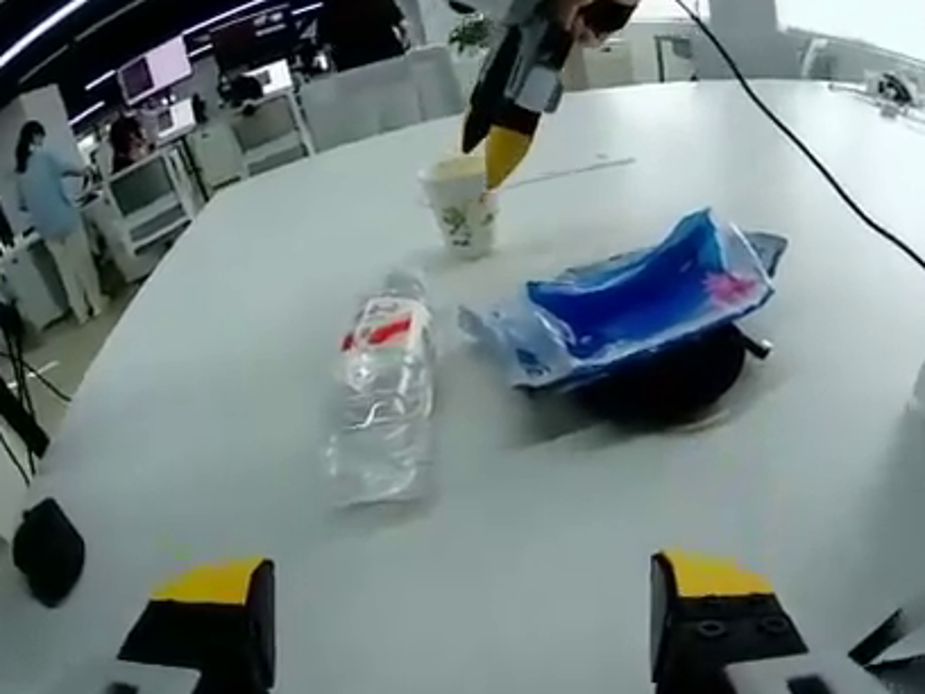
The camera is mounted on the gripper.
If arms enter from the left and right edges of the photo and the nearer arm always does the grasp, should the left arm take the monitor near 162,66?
yes

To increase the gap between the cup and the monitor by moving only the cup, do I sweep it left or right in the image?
right

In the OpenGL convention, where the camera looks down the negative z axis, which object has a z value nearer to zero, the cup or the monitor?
the cup

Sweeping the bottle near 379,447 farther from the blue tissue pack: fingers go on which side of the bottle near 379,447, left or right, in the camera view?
right

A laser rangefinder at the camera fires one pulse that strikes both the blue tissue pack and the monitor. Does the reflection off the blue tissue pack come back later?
no

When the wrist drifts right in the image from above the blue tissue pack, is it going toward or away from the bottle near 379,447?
away from

